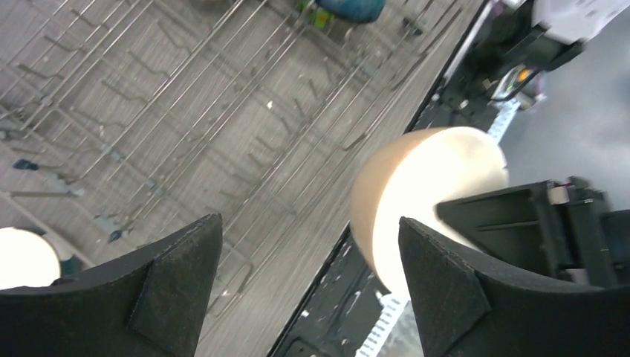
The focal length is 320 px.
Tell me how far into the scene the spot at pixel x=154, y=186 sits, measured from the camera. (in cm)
45.6
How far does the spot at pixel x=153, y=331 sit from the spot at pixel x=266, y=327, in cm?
41.4
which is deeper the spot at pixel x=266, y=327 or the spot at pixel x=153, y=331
spot at pixel x=266, y=327
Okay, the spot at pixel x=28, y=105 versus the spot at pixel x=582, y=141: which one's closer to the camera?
spot at pixel x=28, y=105
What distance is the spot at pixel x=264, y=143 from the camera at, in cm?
47.4
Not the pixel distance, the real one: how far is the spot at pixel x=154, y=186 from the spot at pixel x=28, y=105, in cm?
20.7
